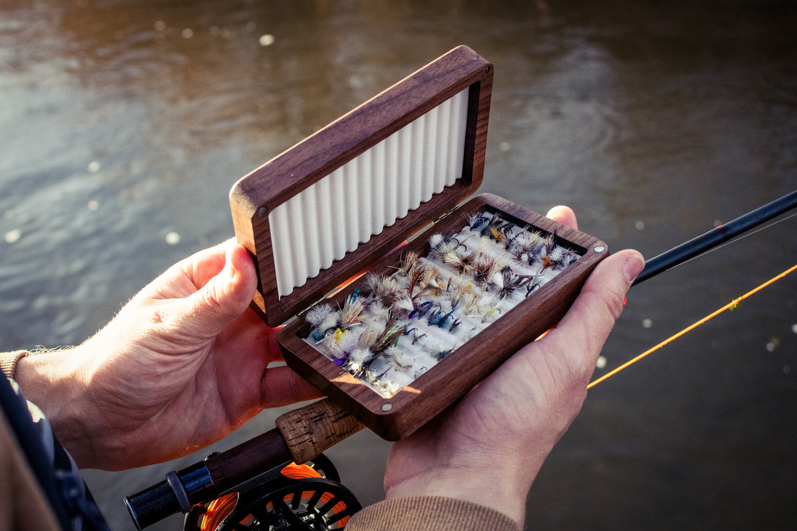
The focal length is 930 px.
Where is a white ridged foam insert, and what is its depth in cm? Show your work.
Position in the image: (367, 194)
Endpoints: (275, 264), (466, 119)
Size in the image = sqrt((466 - 275)^2 + (264 - 119)^2) = 240 px
True size ≈ 11.2 cm
Depth = focal length * true size / size in the image = 930 * 11.2 / 240 = 43.4 cm
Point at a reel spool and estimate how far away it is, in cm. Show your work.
Position in the image: (281, 503)
Endpoints: (185, 519), (351, 492)
Size in the image = sqrt((351 - 185)^2 + (519 - 492)^2) = 168 px
True size ≈ 7.1 cm
Depth = focal length * true size / size in the image = 930 * 7.1 / 168 = 39.3 cm
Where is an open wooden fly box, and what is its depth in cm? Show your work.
Position in the image: (422, 279)
Endpoints: (402, 81), (406, 435)
Size in the image = sqrt((406 - 402)^2 + (435 - 81)^2) = 354 px
True size ≈ 16.1 cm
Depth = focal length * true size / size in the image = 930 * 16.1 / 354 = 42.3 cm
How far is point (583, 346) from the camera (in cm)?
41.7
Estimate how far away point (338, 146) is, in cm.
39.2
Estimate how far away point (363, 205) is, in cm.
43.6
